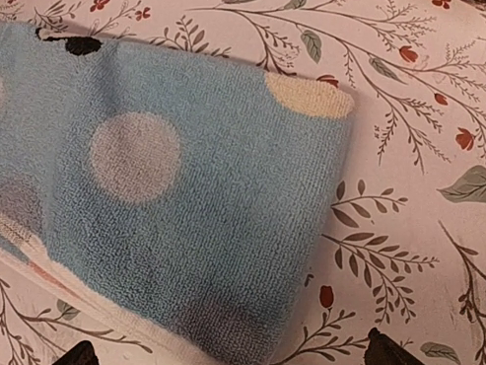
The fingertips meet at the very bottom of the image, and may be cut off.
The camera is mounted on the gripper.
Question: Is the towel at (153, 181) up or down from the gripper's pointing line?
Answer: up

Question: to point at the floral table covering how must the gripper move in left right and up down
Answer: right by 3.5 inches, up by 0.2 inches

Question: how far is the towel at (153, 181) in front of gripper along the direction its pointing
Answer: 2.8 inches

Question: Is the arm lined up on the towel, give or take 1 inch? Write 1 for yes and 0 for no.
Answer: 0

